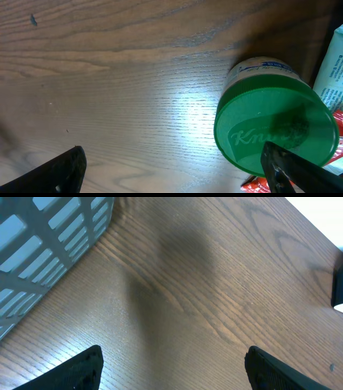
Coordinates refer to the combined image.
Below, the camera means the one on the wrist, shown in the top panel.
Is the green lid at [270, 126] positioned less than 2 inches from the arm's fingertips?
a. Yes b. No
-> b
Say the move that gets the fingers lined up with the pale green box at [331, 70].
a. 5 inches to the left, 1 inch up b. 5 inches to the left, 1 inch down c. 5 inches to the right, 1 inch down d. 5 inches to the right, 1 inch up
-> d
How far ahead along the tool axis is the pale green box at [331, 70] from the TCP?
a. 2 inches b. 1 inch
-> a
